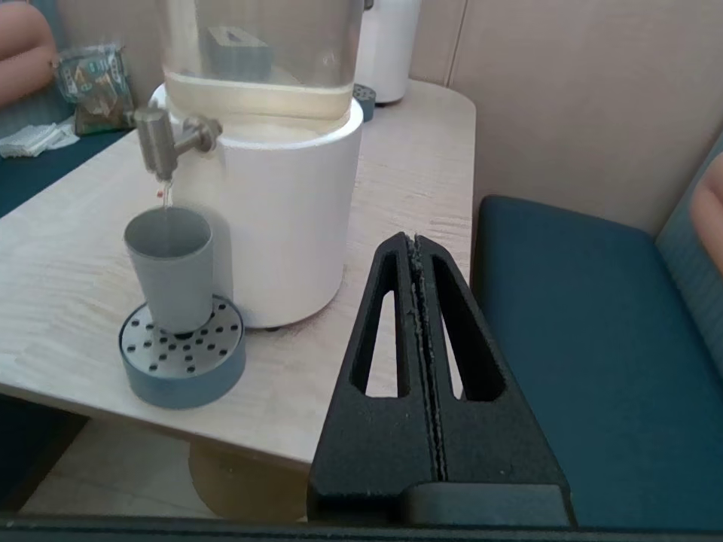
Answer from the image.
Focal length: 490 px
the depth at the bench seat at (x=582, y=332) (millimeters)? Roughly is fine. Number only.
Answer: 1101
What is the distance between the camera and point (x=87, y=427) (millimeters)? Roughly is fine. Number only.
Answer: 1236
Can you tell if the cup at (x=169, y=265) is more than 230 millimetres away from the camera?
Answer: yes
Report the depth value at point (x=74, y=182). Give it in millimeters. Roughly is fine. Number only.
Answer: 771
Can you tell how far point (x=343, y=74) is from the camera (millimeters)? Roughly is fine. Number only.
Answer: 439
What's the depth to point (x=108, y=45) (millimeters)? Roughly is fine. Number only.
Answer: 1492
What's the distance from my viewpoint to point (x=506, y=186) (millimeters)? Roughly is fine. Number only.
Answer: 1527
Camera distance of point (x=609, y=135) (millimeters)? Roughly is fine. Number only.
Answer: 1359
